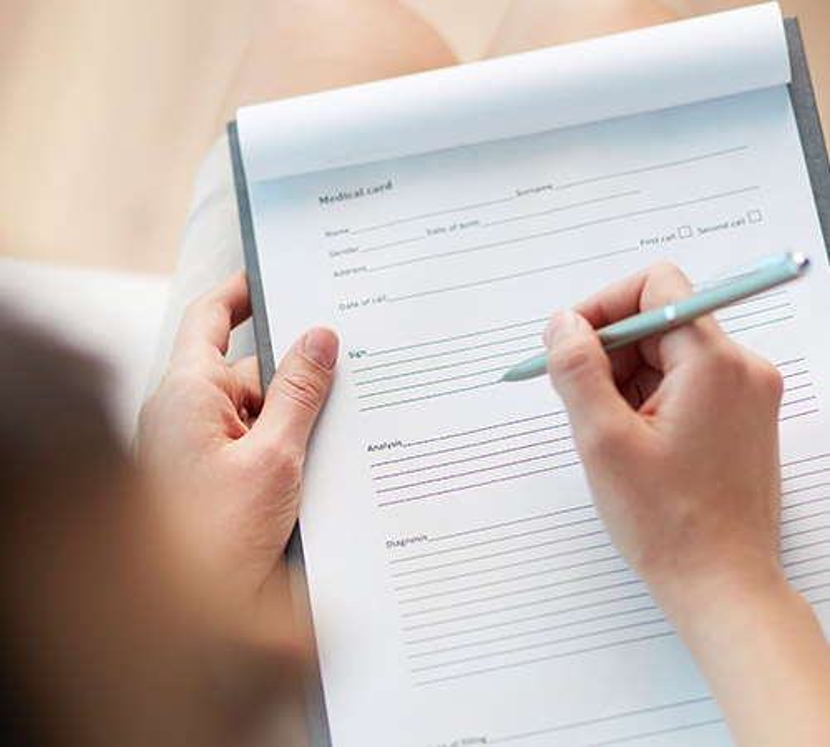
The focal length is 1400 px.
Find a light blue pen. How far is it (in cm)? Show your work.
Location: (684, 309)
Endpoints: (502, 379), (807, 259)
Apparent span = sqrt((807 - 502)^2 + (379 - 259)^2) = 328 px
Actual span ≈ 12.6 cm
Distance from the camera = focal length * actual span / apparent span = 1400 * 12.6 / 328 = 53.8 cm
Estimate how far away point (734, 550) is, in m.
0.545
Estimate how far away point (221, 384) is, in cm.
63.5
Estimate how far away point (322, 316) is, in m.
0.642
